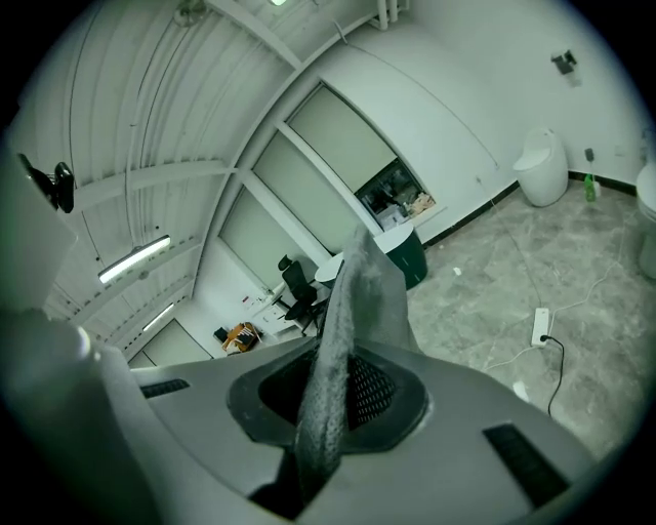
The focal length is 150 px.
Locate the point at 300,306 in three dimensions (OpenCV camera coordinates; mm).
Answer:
(-427, 674, 2374)

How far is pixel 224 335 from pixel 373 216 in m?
6.146

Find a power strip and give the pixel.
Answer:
(540, 326)

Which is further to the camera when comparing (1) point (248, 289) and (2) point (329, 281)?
(1) point (248, 289)

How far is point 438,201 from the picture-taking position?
153.9cm

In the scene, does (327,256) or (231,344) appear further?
(231,344)

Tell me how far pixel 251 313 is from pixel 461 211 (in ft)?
12.925

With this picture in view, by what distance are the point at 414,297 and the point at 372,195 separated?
1.393 metres

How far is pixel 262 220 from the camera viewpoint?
2567 millimetres

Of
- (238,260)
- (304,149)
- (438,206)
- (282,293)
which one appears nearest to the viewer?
(438,206)

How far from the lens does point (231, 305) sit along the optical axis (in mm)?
4007

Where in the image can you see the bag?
(353, 298)

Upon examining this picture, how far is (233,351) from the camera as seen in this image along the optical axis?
4050mm

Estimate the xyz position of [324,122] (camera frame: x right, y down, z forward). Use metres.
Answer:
(-0.047, -1.835, 1.615)

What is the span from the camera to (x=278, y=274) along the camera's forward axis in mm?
3064

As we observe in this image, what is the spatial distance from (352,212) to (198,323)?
649.5cm

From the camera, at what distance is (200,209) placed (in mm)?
2314

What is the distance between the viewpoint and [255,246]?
9.531 feet

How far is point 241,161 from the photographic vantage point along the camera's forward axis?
197.3cm
